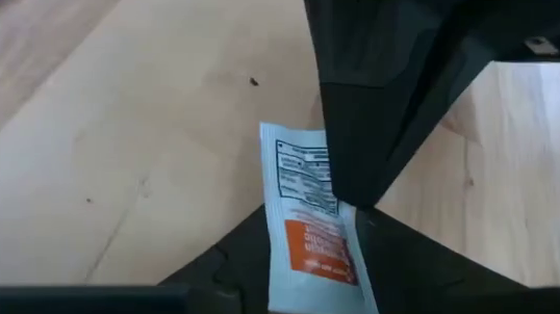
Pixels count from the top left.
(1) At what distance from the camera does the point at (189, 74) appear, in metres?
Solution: 0.127
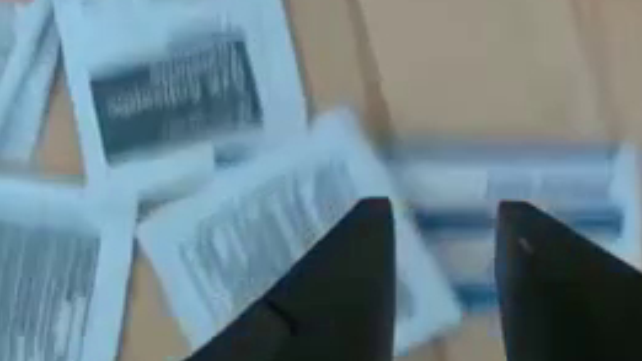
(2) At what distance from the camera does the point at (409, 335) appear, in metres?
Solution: 0.163
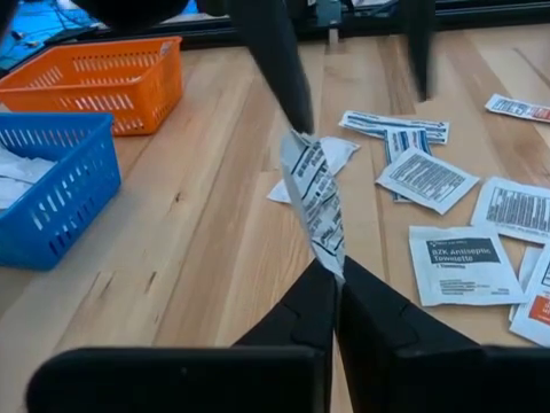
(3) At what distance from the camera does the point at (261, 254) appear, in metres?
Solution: 0.236
